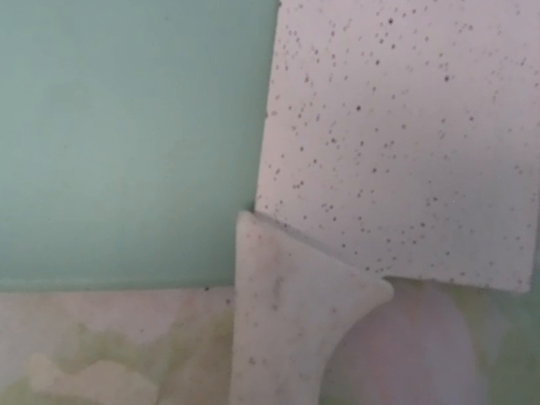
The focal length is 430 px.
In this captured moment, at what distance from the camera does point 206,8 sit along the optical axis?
0.111m

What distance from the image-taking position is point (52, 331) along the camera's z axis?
96 mm

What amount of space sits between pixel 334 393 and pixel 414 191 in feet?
0.168

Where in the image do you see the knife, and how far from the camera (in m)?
(409, 71), 0.116 m

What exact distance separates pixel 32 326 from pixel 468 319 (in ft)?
0.347

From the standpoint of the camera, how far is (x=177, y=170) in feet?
0.338

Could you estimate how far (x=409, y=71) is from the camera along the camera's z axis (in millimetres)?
116

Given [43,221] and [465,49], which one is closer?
[43,221]

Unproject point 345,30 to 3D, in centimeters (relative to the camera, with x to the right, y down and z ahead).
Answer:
(1.9, -4.0, 11.6)

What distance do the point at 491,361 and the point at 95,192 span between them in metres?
0.104

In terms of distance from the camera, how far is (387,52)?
116mm

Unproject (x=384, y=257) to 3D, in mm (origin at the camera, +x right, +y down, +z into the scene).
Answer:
(28, 13, 107)

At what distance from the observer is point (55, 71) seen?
10.3 cm

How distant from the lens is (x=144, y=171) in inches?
4.02

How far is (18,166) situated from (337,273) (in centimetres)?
7.7

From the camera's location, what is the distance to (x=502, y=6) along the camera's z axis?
4.82 inches

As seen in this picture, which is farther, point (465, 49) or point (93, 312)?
point (465, 49)

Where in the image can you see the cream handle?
(275, 390)
